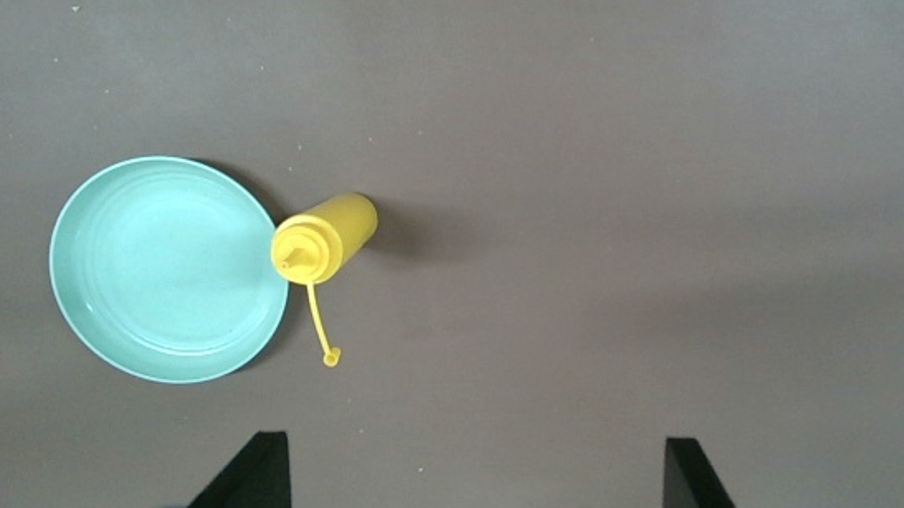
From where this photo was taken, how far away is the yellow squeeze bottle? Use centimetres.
about 41.7 cm
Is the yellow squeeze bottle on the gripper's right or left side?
left
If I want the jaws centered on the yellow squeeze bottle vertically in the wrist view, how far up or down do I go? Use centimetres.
up by 1.6 cm
